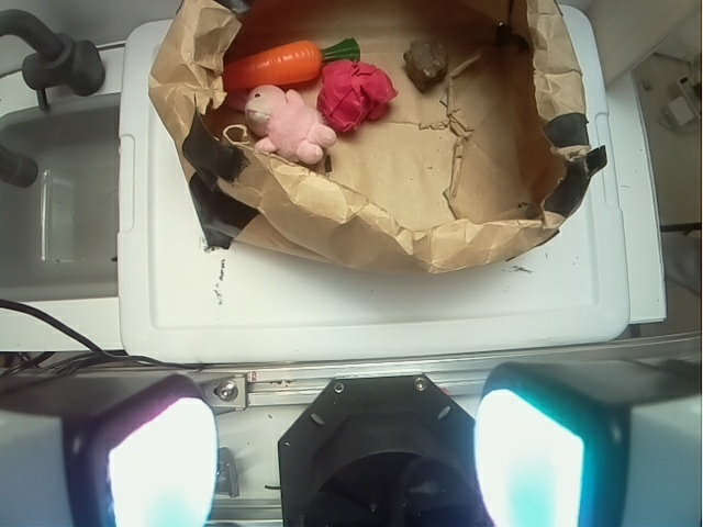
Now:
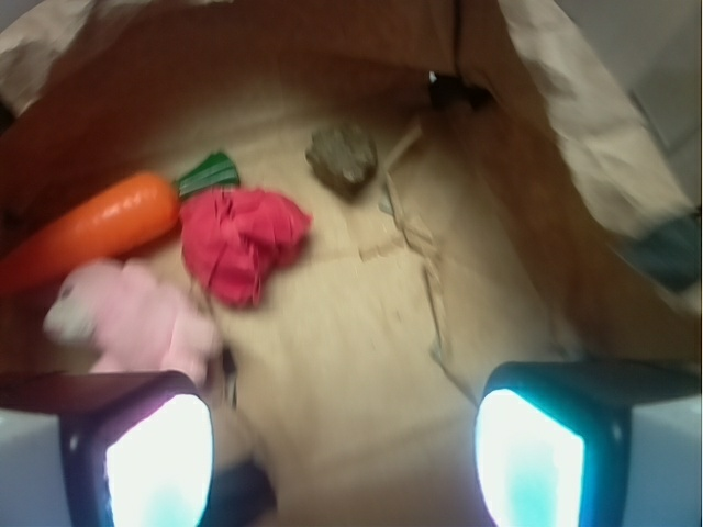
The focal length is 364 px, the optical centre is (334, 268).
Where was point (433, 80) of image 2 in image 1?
[499, 26]
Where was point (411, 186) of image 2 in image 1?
[464, 92]
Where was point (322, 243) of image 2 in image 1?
[398, 112]
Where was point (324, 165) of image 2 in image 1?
[413, 62]
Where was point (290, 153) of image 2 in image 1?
[393, 51]
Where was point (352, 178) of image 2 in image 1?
[428, 74]
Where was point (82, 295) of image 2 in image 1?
[265, 99]
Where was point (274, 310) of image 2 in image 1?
[359, 143]
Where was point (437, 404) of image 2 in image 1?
[438, 221]
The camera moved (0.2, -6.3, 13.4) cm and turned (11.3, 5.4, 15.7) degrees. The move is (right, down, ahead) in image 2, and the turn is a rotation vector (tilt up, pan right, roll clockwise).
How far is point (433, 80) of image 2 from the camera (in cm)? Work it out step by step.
Match in image 1: (499, 26)
Lens distortion: too large to triangulate
Estimated depth ≈ 20.1 cm
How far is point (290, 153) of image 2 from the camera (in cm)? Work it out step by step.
Match in image 1: (393, 51)
Lens distortion: too large to triangulate
Estimated depth ≈ 20.2 cm
